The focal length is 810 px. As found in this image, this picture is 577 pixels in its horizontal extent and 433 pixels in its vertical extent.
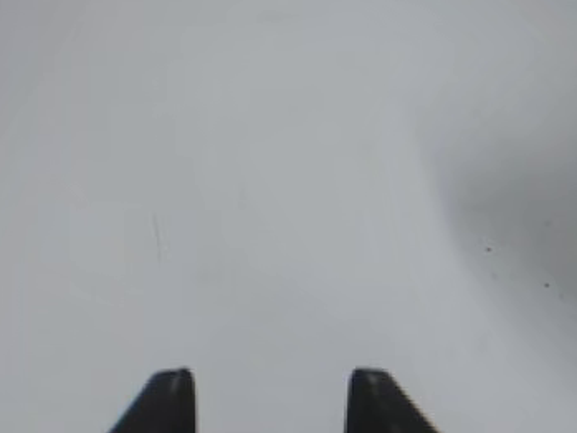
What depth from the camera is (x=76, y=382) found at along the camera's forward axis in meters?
0.40

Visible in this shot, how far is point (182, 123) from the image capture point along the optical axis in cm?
53.8

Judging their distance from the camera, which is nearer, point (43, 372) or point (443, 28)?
point (43, 372)

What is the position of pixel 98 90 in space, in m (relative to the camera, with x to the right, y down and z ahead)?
(-0.133, -0.088, 0.561)

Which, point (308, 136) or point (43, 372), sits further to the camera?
point (308, 136)

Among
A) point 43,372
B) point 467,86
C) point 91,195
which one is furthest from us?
point 467,86

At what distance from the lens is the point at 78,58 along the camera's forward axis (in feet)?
1.92

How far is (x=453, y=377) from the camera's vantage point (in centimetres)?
40.7

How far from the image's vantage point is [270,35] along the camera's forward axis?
0.60 meters

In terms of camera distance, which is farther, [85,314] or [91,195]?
[91,195]

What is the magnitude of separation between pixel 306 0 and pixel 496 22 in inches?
5.66

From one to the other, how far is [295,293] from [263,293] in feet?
0.06

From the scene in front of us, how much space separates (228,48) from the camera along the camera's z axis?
1.943 ft

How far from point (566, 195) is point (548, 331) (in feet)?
0.33

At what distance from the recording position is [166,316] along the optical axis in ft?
1.41

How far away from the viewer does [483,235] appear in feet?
1.54

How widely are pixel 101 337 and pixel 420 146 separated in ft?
0.77

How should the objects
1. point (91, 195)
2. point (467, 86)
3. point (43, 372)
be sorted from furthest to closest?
point (467, 86) → point (91, 195) → point (43, 372)

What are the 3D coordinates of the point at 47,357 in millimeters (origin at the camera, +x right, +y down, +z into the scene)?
(-124, 73, 413)

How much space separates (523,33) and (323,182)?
0.21 metres

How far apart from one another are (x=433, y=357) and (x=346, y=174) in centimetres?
13.7

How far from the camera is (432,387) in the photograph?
15.86 inches

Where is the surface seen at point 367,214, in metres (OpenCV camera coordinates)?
(0.047, -0.001, 0.482)
